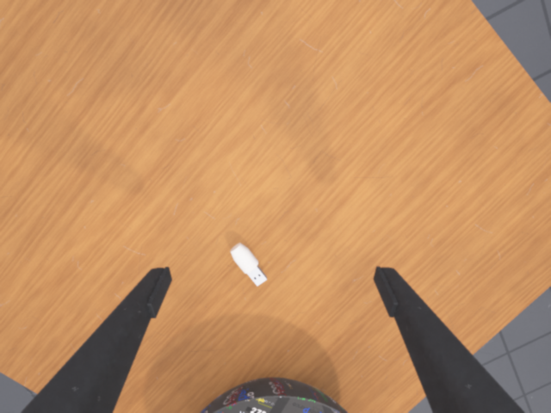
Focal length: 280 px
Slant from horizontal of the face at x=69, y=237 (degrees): 0 degrees
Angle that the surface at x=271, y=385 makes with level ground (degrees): 64 degrees
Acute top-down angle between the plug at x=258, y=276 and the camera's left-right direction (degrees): 54 degrees
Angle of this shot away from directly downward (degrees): 12 degrees
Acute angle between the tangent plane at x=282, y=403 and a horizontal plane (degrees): 0 degrees
